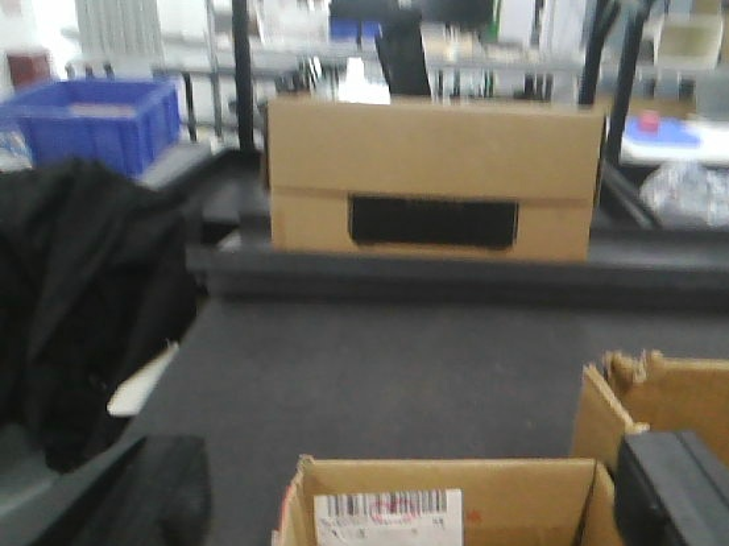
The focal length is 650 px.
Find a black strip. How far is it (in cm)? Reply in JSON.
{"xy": [434, 223], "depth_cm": 92.0}
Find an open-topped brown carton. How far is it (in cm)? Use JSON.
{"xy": [527, 508], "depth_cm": 44.3}
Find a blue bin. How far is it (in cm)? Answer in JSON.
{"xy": [91, 119], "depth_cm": 136.3}
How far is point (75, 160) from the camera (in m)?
1.13
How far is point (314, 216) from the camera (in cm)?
91.0
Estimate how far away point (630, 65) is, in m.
1.64
